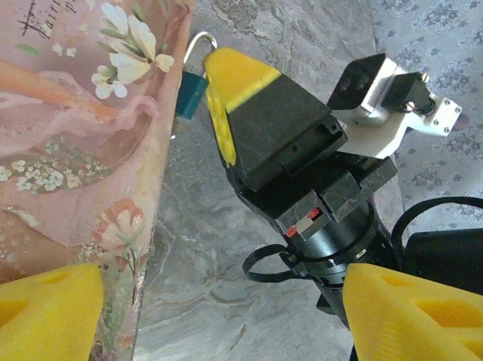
the pink packet near (42, 106) left-right offset	left: 50 mm
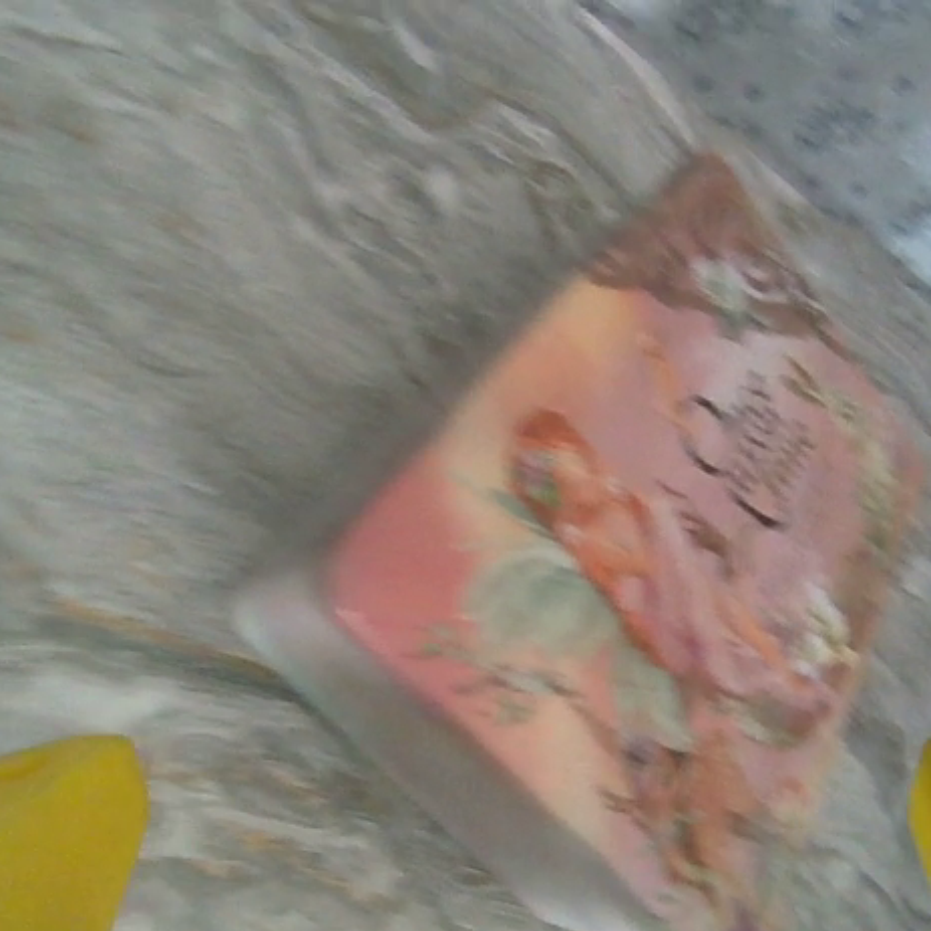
the flat pink printed packet near (666, 604) left-right offset	right: 46 mm
